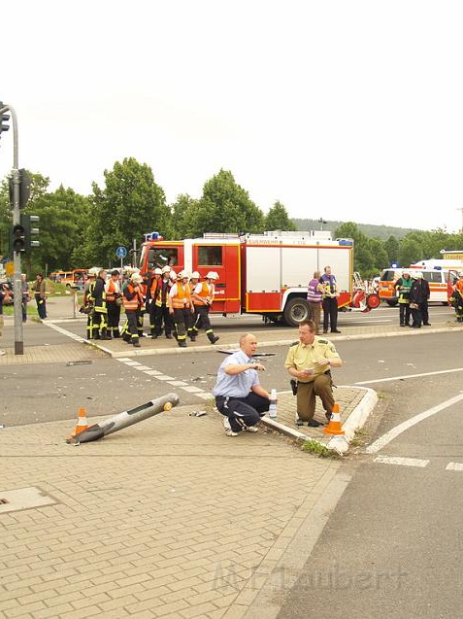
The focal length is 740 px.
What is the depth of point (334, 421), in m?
7.96
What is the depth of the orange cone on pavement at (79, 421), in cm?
813.3
